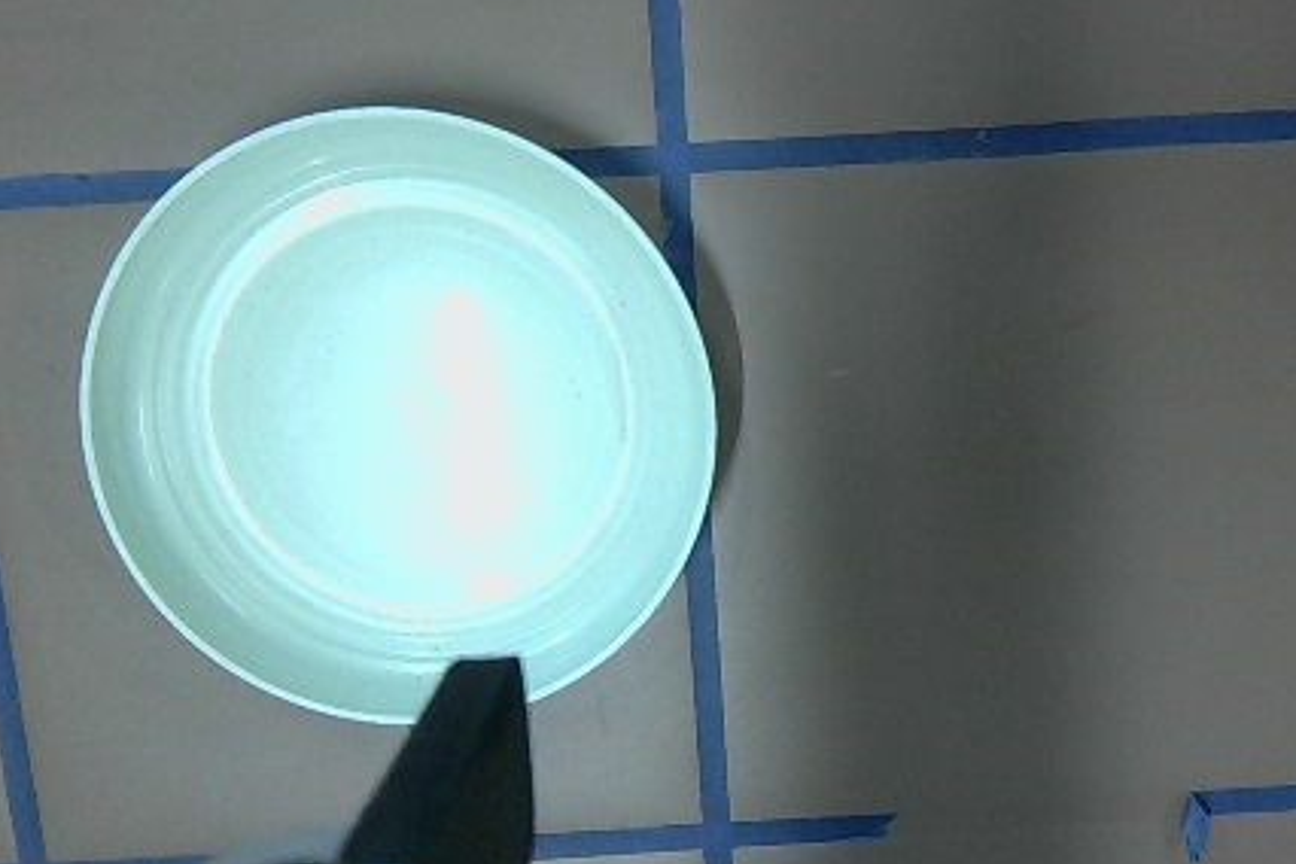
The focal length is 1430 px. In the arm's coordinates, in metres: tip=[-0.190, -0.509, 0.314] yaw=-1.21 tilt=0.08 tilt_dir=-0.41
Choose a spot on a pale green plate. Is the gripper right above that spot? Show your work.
Pale green plate: at (403, 406)
Spot straight below the gripper: (855, 327)
Gap right in the image ≈ -0.147 m
Gap up in the image ≈ -0.022 m
Image right, in the arm's axes = (cos(yaw), sin(yaw)) = (cos(-1.21), sin(-1.21)) = (0.353, -0.936)
Image up, in the arm's axes = (-sin(yaw), cos(yaw)) = (0.936, 0.353)
Move = gap right × image right + gap up × image up = -0.147 × (0.353, -0.936) + (-0.022) × (0.936, 0.353) = (-0.072, 0.130) m
Target = tip + move = (-0.190, -0.509) + (-0.072, 0.130) = (-0.262, -0.379) m
Length of the move = √((-0.072)² + 0.130²) = 0.149 m
Lined up (within 0.02 m)? 0.149 ≥ 0.02, so no
